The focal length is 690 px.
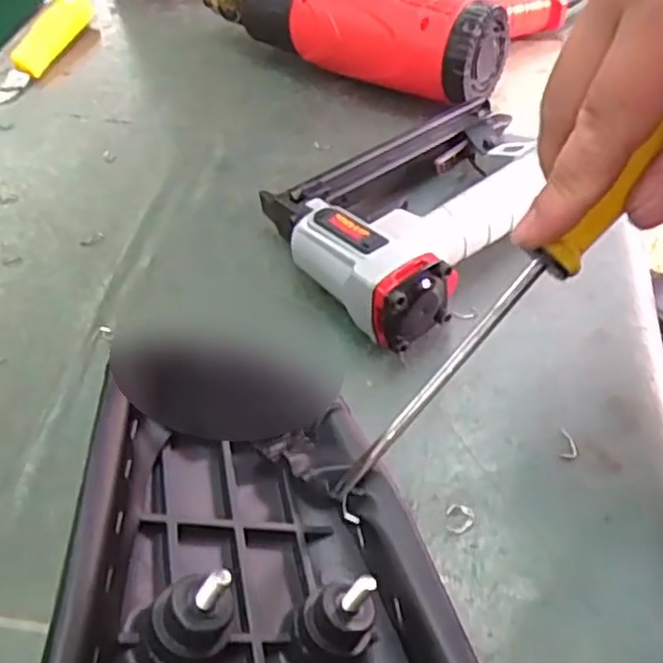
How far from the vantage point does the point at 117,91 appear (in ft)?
1.88

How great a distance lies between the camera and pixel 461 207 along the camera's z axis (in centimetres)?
38.7

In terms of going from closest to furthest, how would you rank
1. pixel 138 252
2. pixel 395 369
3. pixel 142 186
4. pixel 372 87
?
pixel 395 369
pixel 138 252
pixel 142 186
pixel 372 87

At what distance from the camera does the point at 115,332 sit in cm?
38.6

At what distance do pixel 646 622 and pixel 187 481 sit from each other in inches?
7.39

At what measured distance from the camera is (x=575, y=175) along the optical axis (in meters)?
0.22

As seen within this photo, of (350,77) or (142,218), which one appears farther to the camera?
(350,77)

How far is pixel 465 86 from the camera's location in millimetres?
483

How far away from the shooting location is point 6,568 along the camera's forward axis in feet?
0.98

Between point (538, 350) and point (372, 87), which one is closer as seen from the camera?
point (538, 350)

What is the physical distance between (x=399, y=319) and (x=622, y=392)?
11.5cm

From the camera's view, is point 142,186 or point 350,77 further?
point 350,77

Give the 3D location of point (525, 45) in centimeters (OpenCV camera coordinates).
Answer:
(16.4, -24.2, 58.0)

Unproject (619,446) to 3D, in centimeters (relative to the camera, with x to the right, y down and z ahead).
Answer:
(13.2, 5.3, 31.1)

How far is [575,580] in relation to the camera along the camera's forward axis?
10.89 inches

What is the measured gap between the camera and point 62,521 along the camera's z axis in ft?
1.03

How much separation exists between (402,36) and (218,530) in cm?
37.7

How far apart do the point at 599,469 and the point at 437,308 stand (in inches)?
4.30

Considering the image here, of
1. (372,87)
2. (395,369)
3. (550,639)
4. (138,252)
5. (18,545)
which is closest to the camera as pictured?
(550,639)

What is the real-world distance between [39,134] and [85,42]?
15.0 cm

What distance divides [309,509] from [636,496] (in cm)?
14.4

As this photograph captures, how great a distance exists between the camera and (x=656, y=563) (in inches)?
11.04

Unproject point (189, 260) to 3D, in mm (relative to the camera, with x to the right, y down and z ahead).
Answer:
(-87, -43, 422)
